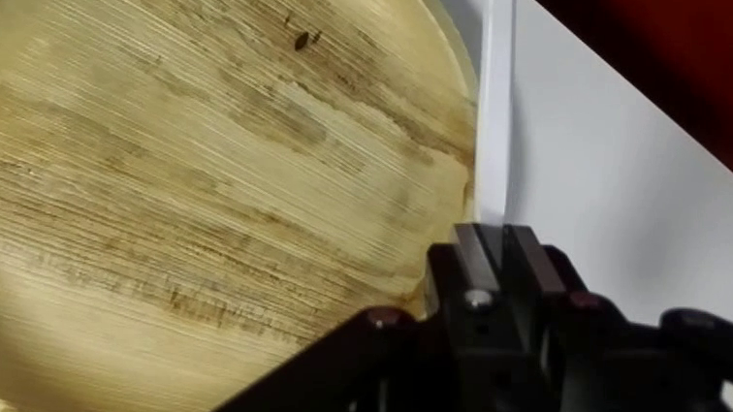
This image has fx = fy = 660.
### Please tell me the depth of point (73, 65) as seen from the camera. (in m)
Approximately 0.298 m.

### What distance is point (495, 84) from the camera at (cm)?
Approximately 16.6 cm.

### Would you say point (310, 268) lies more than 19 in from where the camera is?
No.

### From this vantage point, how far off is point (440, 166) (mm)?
Approximately 305 mm.

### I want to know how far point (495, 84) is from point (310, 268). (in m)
Approximately 0.157 m.

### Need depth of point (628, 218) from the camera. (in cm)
Approximately 32.3 cm.

